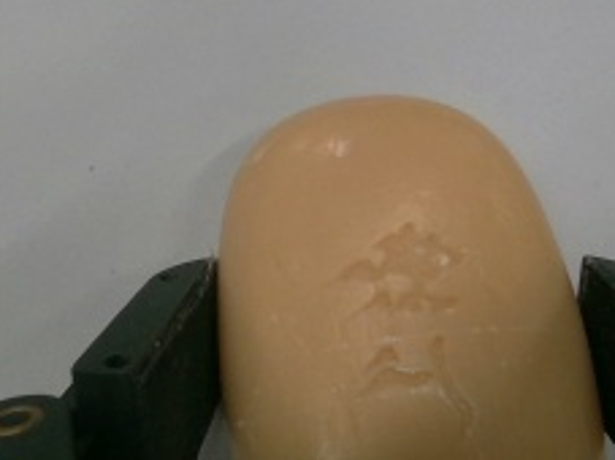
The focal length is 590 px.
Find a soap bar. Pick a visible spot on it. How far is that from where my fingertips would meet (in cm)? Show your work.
Where the fingertips would meet: pixel (388, 304), depth ≈ 11.4 cm
Soap bar: pixel (413, 393), depth ≈ 7.3 cm
Ahead = object depth - fingertip depth = 7.3 - 11.4 = -4.1 cm
Right of the fingertips ≈ 0.0 cm
Down from the fingertips ≈ 0.8 cm
Straight-line distance = √(ahead² + right² + down²) = √((-4.1)² + 0.0² + 0.8²) = 4.2 cm
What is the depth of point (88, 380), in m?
0.065
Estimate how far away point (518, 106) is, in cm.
12.9
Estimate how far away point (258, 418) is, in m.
0.076
